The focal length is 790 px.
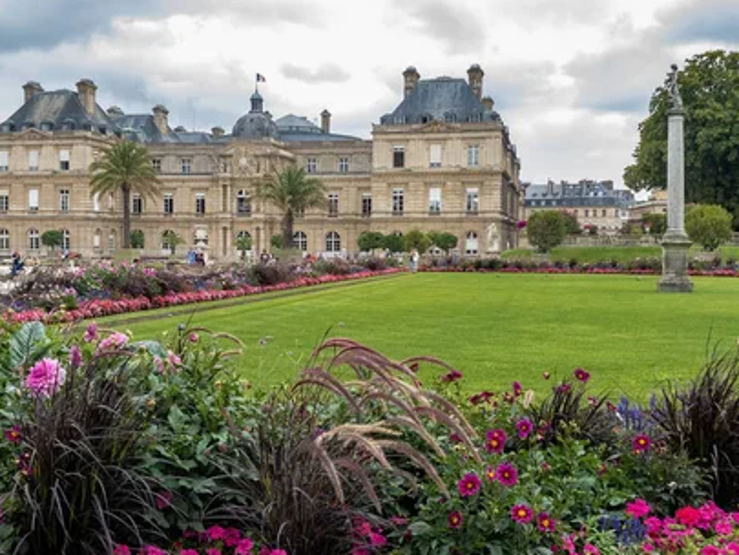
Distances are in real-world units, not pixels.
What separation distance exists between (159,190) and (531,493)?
73.6 metres

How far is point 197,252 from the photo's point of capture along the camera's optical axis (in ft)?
171

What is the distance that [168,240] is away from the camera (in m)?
71.2

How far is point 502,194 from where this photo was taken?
67647mm

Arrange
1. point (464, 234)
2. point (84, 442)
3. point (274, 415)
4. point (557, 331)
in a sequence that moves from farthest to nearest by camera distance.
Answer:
point (464, 234) > point (557, 331) > point (274, 415) > point (84, 442)

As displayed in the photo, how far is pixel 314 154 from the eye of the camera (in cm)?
7352

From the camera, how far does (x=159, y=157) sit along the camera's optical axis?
75283mm

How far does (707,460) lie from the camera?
13.9ft

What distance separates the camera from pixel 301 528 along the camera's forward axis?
3253mm

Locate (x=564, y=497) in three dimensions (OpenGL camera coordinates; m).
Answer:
(0.87, -0.98, -3.61)

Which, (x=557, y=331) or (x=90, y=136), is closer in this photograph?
(x=557, y=331)

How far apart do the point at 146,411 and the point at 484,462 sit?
5.17 ft

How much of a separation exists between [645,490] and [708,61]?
55.5m

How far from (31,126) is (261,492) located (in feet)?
248

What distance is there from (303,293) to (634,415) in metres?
18.2

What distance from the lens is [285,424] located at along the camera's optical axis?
3577 millimetres

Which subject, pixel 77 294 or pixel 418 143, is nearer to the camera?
pixel 77 294

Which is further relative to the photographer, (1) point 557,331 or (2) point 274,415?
(1) point 557,331

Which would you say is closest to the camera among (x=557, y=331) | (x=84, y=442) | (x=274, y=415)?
(x=84, y=442)

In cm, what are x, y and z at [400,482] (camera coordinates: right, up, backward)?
(14, -92, -355)

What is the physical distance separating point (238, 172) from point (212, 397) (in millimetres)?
67906

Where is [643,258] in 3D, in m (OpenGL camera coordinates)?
(15.32, 1.09, -45.28)

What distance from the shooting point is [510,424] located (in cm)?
439
